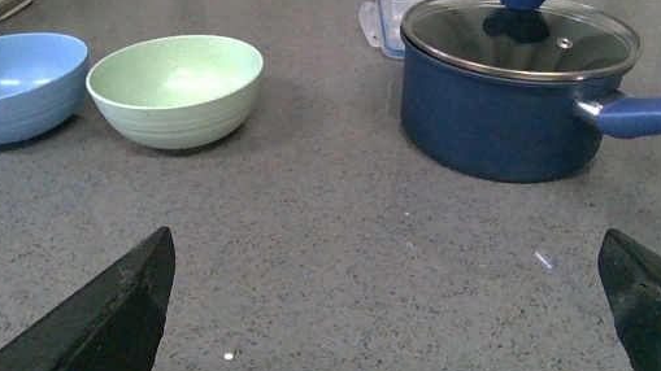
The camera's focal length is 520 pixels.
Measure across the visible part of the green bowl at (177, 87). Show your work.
Actual size ≈ 12.3 cm
Edges: (88, 92), (257, 92)
Apparent size = 257 - 88 = 169 px
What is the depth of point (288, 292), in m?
0.284
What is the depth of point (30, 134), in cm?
39.6
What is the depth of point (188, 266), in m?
0.301
